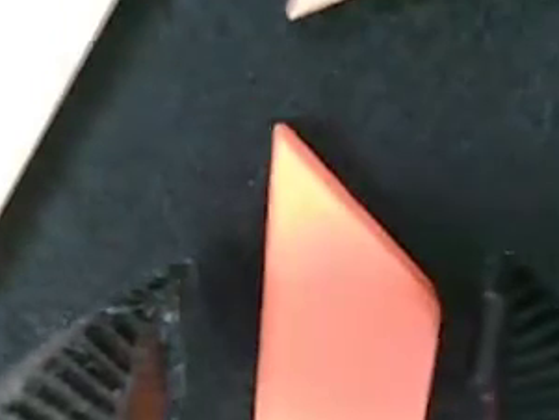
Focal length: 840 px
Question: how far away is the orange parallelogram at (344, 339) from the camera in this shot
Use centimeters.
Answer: approx. 11.8 centimetres

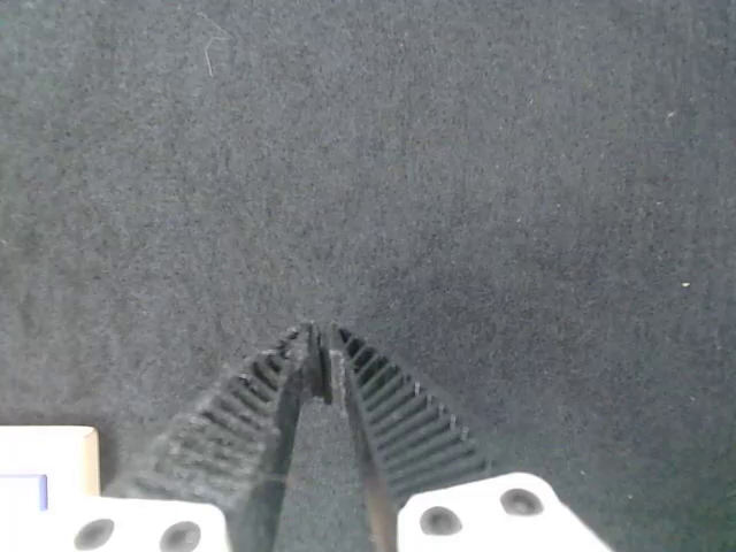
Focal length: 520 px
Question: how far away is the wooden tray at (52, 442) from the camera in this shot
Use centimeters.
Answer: approx. 14.4 centimetres

